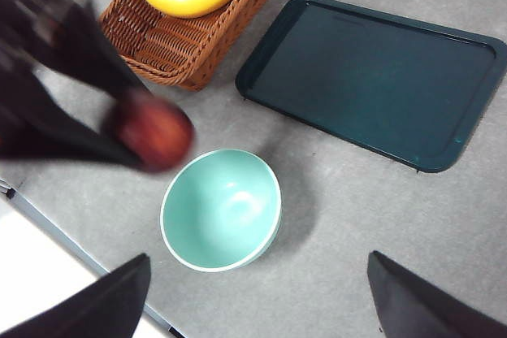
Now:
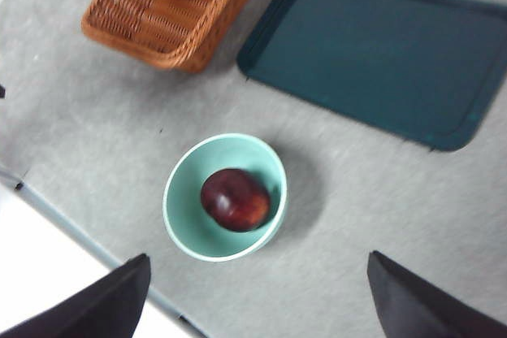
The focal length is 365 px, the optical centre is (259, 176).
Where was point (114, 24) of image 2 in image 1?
[118, 42]
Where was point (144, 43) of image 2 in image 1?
[146, 61]
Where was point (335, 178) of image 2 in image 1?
[326, 195]
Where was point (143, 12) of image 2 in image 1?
[146, 32]
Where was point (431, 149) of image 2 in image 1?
[418, 170]
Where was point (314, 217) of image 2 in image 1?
[306, 232]
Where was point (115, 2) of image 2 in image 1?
[120, 20]
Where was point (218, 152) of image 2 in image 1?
[215, 166]
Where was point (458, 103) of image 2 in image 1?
[444, 127]
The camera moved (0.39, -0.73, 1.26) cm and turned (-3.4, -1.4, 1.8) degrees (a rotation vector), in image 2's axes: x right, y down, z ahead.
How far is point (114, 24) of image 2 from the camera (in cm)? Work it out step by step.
In image 1: (118, 42)
Lens distortion: small
Without the rotation = (118, 42) rotated by (3.4, 1.4, -1.8) degrees = (120, 23)
Shift in x = 120 - 114 = 6 px, too small to triangulate
Depth by eye ≈ 49.1 cm
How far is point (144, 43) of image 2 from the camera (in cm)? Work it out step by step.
In image 1: (146, 61)
Lens distortion: small
Without the rotation = (146, 61) rotated by (3.4, 1.4, -1.8) degrees = (150, 41)
Shift in x = 150 - 144 = 6 px, too small to triangulate
Depth by eye ≈ 49.5 cm
